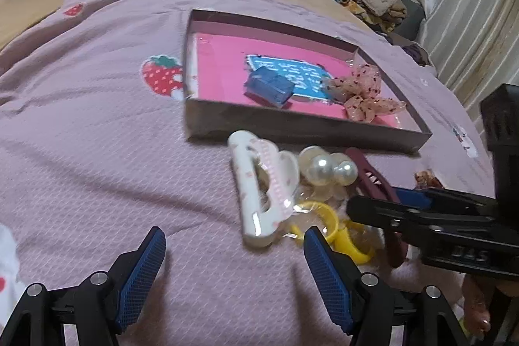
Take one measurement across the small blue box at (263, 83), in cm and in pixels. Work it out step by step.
Real size ≈ 4.5 cm
Edges: (248, 77), (291, 96)
Size in the image = √((291 − 248)² + (96 − 77)²) = 47 px
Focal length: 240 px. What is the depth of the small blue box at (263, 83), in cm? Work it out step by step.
Depth = focal length × real size / size in the image = 240 × 4.5 / 47 = 23.0 cm
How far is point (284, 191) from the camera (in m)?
0.14
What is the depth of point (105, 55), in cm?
22.7
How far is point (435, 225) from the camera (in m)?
0.09
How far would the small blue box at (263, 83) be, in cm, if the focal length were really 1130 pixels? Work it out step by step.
Depth = focal length × real size / size in the image = 1130 × 4.5 / 47 = 108.2 cm
